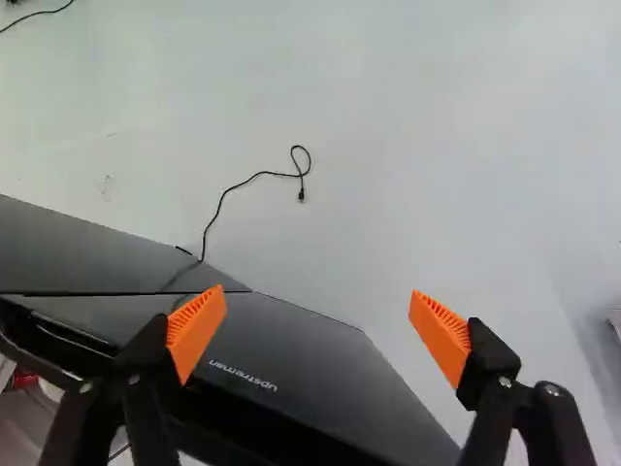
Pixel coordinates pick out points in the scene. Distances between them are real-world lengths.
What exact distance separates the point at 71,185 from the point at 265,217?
1034mm

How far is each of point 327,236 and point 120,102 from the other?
4.430 ft

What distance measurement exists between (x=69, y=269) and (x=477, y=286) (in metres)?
1.218

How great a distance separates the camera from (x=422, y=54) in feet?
3.927

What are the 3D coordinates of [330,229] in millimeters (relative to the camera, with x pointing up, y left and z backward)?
(62, -48, -1041)

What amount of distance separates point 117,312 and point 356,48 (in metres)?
1.545

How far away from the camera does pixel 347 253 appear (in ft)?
3.332

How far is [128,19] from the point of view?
136.3cm

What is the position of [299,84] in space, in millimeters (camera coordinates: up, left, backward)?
(826, 106, -1203)

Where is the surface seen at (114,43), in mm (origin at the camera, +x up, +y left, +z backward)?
(1201, 1226, -1328)

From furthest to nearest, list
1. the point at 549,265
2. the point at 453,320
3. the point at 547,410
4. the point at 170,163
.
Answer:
1. the point at 170,163
2. the point at 549,265
3. the point at 453,320
4. the point at 547,410

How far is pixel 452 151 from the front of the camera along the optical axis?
1091 mm

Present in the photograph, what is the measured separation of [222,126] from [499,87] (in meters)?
1.402

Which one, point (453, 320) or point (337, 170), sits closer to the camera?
point (453, 320)

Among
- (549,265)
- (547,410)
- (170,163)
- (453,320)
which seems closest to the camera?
(547,410)

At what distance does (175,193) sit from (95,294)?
3.154 ft

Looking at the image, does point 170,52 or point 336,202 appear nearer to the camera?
point 336,202

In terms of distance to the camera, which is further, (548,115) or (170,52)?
(170,52)

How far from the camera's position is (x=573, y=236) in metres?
0.999

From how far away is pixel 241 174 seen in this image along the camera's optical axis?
3.655 ft

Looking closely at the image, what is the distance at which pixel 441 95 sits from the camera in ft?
3.762

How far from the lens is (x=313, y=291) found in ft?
3.229

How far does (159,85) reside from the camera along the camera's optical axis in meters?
1.241
